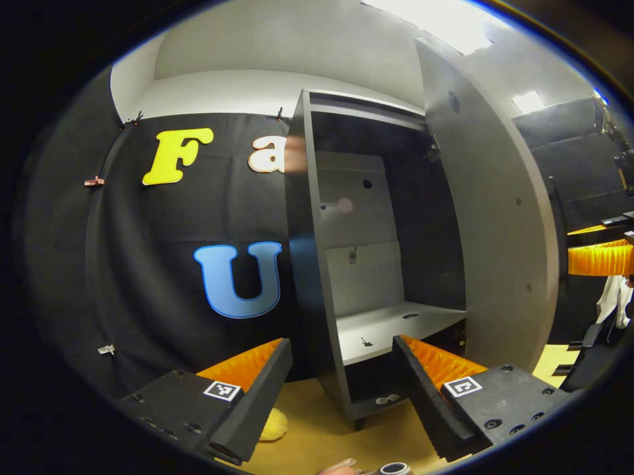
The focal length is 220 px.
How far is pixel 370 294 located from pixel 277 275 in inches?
13.30

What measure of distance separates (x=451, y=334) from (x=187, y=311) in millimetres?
862

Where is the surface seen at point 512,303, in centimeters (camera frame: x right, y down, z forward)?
(41.6, 16.3, 28.6)

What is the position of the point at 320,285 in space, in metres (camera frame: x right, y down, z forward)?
(0.005, 0.087, 0.329)

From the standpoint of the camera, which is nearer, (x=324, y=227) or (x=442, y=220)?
(x=442, y=220)

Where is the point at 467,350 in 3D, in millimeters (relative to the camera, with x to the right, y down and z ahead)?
(396, 350, 382)

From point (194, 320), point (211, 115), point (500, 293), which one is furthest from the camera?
point (211, 115)

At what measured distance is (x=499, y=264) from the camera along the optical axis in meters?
0.33

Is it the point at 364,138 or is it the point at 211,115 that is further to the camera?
the point at 211,115

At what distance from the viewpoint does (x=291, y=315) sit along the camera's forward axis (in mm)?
740

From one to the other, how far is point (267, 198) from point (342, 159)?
13.17 inches

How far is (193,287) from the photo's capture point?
64.0 cm

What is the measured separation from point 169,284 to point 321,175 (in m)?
0.69

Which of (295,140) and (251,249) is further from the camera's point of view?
(251,249)

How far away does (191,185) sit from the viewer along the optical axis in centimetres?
70.3

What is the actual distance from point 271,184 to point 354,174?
33.8 cm

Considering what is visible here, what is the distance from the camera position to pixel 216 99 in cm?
83.9

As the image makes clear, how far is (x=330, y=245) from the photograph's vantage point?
660 millimetres

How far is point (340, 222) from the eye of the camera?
0.67 meters

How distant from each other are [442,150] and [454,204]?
0.17 m

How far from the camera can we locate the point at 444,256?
1.656 feet

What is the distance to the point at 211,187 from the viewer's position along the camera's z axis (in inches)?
28.83

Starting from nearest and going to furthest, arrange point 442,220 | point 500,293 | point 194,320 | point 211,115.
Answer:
1. point 500,293
2. point 442,220
3. point 194,320
4. point 211,115
